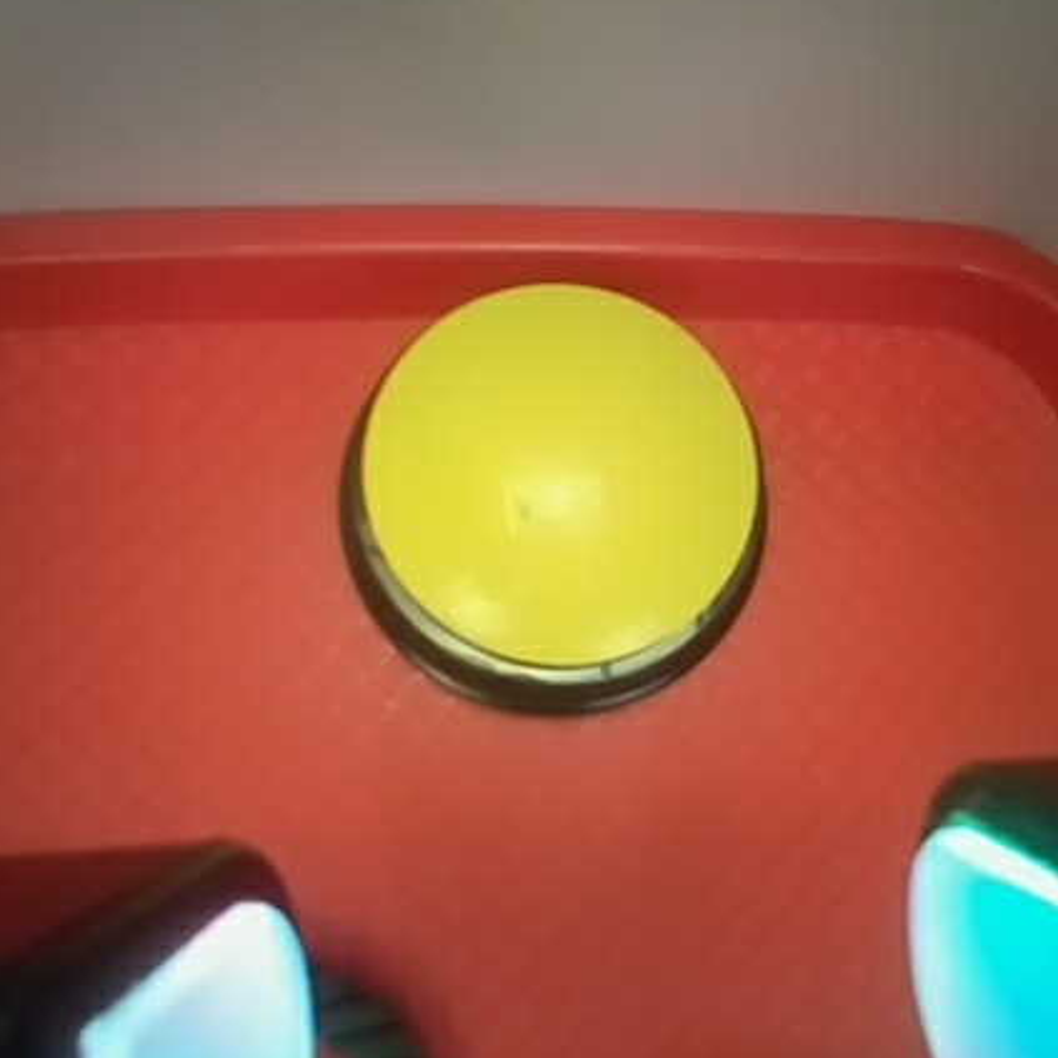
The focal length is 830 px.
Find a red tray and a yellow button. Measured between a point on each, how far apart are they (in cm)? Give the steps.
Red tray: pixel (111, 689), depth: about 16.4 cm
Yellow button: pixel (554, 478), depth: about 14.1 cm
Offset across the image: about 10.0 cm
Depth offset = 16.4 - 14.1 = 2.3 cm
Straight-line distance = sqrt(offset across the image^2 + depth offset^2) = sqrt(10.0^2 + 2.3^2) = 10.3 cm
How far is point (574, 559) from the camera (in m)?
0.141
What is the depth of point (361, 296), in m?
0.176
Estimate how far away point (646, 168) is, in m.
0.163
